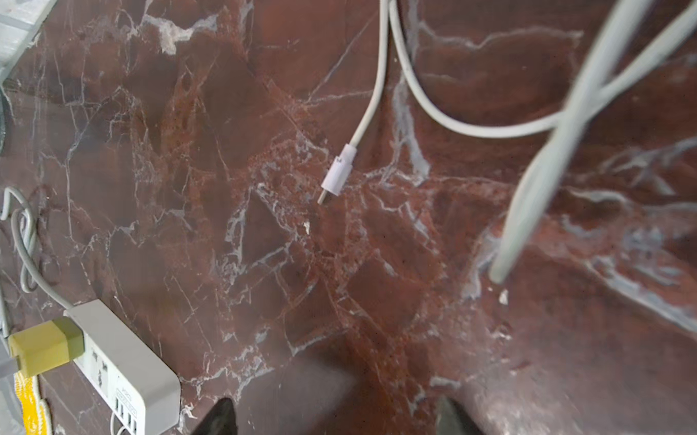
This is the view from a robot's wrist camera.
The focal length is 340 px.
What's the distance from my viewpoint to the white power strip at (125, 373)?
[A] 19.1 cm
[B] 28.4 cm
B
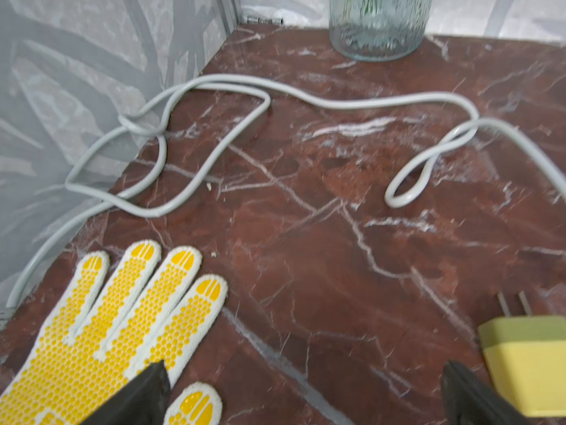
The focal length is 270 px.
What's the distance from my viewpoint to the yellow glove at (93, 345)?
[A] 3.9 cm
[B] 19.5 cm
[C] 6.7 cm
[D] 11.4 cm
B
